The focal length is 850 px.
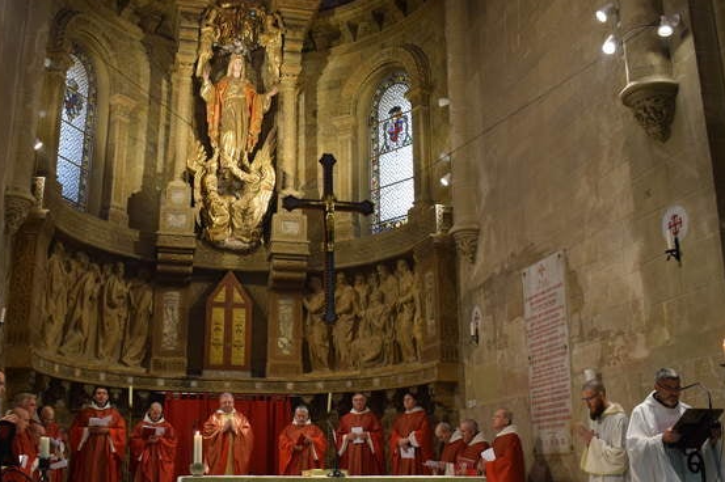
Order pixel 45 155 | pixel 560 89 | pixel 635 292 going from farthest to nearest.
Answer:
pixel 45 155, pixel 560 89, pixel 635 292

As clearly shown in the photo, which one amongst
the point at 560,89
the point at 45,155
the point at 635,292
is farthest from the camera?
the point at 45,155

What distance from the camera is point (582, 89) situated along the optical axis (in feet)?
35.5

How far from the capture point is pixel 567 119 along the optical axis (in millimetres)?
11197

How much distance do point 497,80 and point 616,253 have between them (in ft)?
15.2

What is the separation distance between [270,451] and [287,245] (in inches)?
151

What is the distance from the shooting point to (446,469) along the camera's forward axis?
11925 mm

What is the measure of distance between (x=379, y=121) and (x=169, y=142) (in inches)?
170

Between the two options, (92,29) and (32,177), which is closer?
(32,177)

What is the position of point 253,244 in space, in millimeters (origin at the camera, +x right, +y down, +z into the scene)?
(-2136, 65, 16506)

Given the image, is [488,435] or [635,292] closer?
[635,292]

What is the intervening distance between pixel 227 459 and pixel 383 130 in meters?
7.50

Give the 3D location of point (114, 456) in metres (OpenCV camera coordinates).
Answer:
(-3.74, 3.25, 12.54)

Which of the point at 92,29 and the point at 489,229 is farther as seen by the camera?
the point at 92,29

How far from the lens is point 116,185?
52.5 ft

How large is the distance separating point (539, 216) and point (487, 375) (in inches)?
104

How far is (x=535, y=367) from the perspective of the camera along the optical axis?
448 inches

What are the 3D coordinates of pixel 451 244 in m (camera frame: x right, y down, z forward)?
(1.47, 0.06, 14.13)

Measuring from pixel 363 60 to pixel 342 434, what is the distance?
7867 millimetres

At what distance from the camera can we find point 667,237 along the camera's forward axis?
867cm

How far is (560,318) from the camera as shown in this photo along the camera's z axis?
1087 centimetres

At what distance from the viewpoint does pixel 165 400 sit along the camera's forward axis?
14.5 metres

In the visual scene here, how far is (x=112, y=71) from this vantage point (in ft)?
54.3
